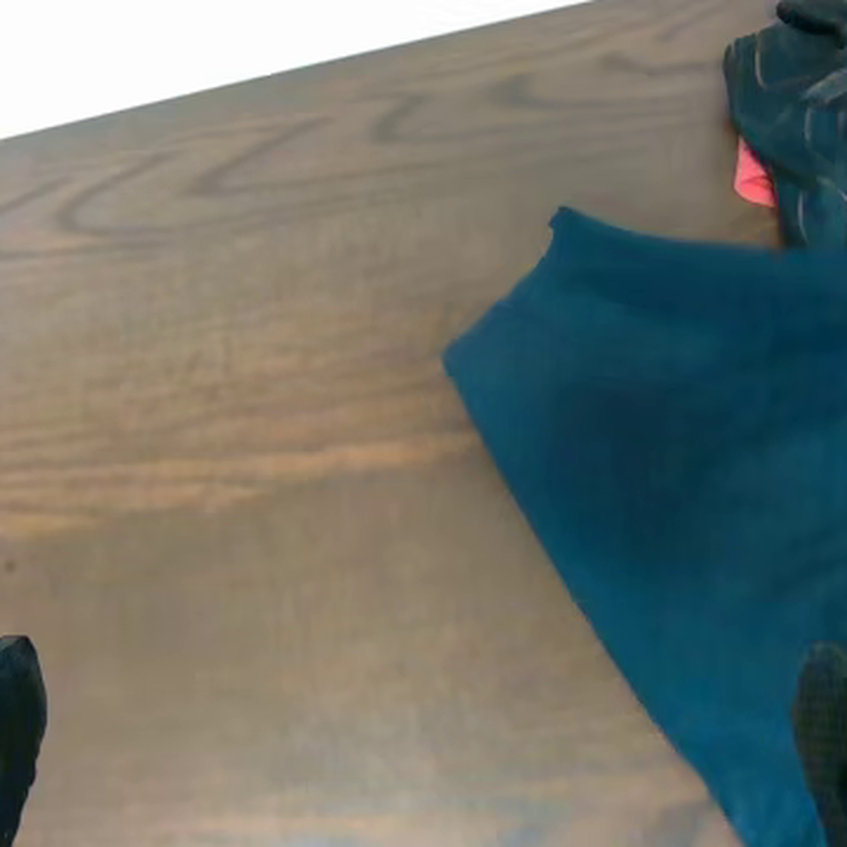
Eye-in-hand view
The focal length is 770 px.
gripper to the garment at (831, 128): go left or go right?
right

From the fingertips, how far forward (along the gripper axis) is the garment at (831, 128)?
14.7 in

